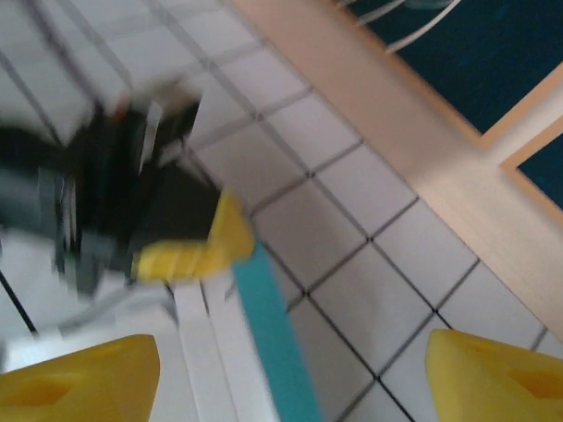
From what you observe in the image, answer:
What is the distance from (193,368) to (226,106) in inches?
11.49

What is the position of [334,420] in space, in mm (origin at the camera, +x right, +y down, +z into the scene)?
(45, 177, 303)

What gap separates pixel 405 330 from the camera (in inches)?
14.13

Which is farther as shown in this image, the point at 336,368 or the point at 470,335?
the point at 336,368

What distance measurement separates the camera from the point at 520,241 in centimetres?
37.6

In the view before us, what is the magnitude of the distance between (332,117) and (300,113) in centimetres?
4.3

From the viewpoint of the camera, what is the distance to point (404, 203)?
0.44 meters

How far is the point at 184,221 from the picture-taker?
7.11 inches

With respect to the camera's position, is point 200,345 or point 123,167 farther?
point 200,345

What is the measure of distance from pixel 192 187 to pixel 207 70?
31.7 centimetres

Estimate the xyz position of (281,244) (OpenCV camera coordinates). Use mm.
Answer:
(0, 34, 370)

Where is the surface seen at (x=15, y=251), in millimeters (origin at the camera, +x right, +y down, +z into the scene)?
(-224, 34, 304)

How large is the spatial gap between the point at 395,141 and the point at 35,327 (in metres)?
0.40

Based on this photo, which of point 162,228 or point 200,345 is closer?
point 162,228

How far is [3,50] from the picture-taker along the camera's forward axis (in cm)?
39.7

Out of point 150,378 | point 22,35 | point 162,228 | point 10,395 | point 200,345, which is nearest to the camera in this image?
point 10,395

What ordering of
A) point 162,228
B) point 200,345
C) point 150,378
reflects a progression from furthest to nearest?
point 200,345 → point 162,228 → point 150,378

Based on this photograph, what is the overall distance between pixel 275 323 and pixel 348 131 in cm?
32.8

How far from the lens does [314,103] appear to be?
1.572ft

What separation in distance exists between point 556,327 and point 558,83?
0.26 m

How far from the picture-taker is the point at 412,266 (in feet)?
1.30

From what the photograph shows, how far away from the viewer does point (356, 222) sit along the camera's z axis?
407 mm

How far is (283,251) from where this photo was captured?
36.7cm
